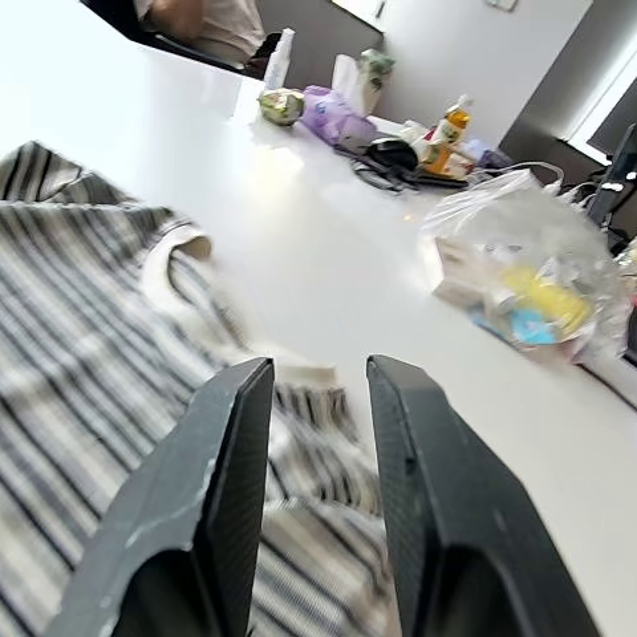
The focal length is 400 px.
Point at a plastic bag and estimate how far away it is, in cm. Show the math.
Position in the image: (523, 259)
Edge pixels: (445, 199), (624, 350)
Apparent size = √((624 - 445)² + (350 - 199)²) = 234 px
Actual size ≈ 29.1 cm
Distance = focal length · actual size / apparent size = 400 · 29.1 / 234 = 49.7 cm
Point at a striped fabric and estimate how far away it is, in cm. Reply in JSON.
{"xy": [67, 319], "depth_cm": 21.2}
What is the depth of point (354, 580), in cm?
17.3
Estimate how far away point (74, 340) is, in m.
0.20
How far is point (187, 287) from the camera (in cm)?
27.2
